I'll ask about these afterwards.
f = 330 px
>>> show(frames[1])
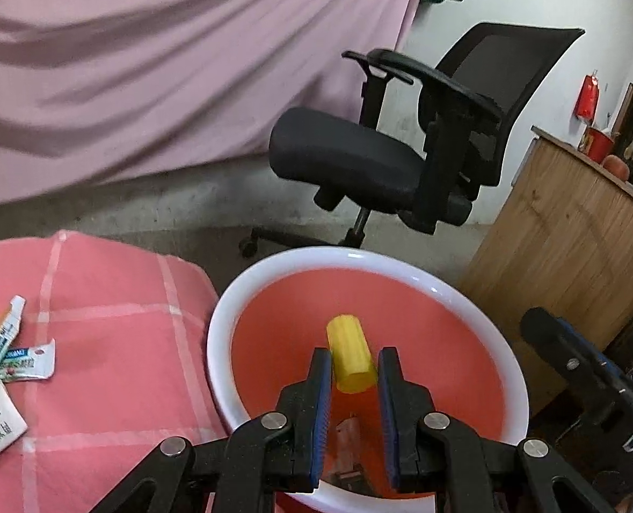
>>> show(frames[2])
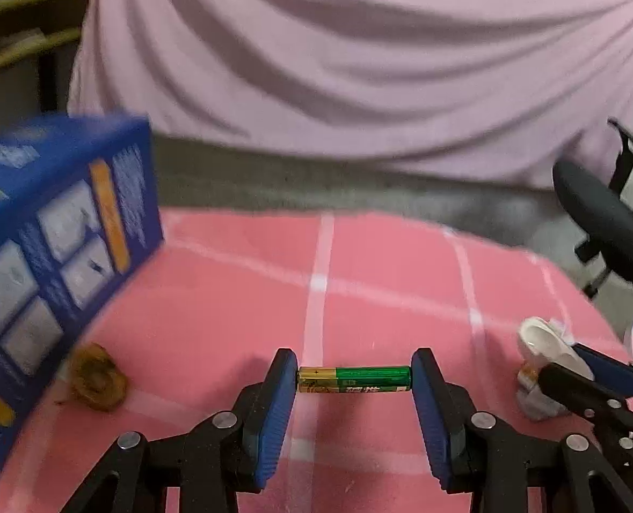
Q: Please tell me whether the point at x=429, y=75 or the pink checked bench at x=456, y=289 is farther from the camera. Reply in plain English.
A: In this photo, of the point at x=429, y=75 and the pink checked bench at x=456, y=289, the more distant one is the point at x=429, y=75.
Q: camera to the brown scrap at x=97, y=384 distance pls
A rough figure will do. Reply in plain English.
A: The brown scrap at x=97, y=384 appears at a camera distance of 100 millimetres.
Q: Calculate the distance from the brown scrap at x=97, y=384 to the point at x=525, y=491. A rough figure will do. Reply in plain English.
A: The Euclidean distance from the brown scrap at x=97, y=384 to the point at x=525, y=491 measures 140 millimetres.
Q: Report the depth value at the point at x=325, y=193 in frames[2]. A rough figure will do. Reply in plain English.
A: The z-distance from the camera to the point at x=325, y=193 in frames[2] is 1088 millimetres.
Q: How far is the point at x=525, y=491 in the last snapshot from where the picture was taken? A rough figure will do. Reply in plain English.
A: In camera coordinates, the point at x=525, y=491 in the last snapshot has a depth of 43 millimetres.
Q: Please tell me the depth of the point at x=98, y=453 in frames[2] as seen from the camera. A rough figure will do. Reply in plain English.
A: The camera sees the point at x=98, y=453 in frames[2] at a depth of 84 millimetres.
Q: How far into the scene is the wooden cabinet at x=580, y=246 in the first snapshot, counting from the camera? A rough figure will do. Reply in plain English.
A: The distance between the lens and the wooden cabinet at x=580, y=246 in the first snapshot is 499 millimetres.
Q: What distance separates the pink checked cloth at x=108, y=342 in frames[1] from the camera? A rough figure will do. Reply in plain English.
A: The pink checked cloth at x=108, y=342 in frames[1] lies at roughly 176 millimetres from the camera.
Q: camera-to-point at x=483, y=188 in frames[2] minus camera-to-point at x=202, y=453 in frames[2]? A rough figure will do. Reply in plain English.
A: Taking the point at x=202, y=453 in frames[2] as the reference, the point at x=483, y=188 in frames[2] is farther away by 948 millimetres.
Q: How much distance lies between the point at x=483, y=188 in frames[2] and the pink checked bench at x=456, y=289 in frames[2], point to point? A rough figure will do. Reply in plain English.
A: Straight-line distance, the point at x=483, y=188 in frames[2] to the pink checked bench at x=456, y=289 in frames[2]: 967 millimetres.
